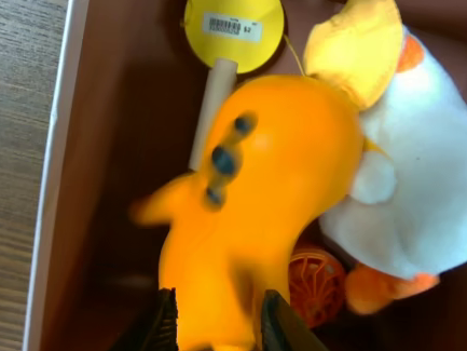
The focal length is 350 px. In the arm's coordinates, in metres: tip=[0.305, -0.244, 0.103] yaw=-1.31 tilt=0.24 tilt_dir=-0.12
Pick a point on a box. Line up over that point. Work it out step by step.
Box: pixel (462, 331)
Going straight down, the gripper lands at: (210, 244)
Offset right in the picture: about 0.119 m
Offset up in the picture: about -0.049 m
Picture right, in the arm's axes = (cos(yaw), sin(yaw)) = (cos(-1.31), sin(-1.31)) = (0.258, -0.966)
Picture up, in the arm's axes = (-sin(yaw), cos(yaw)) = (0.966, 0.258)
Move = offset right * picture right + offset up * picture up = 0.119 * (0.258, -0.966) + (-0.049) * (0.966, 0.258) = (-0.017, -0.128) m
Target = tip + move = (0.305, -0.244) + (-0.017, -0.128) = (0.288, -0.372) m
Length of the move = sqrt((-0.017)^2 + (-0.128)^2) = 0.129 m
Already lined up (within 0.02 m)? 0.129 >= 0.02, so no
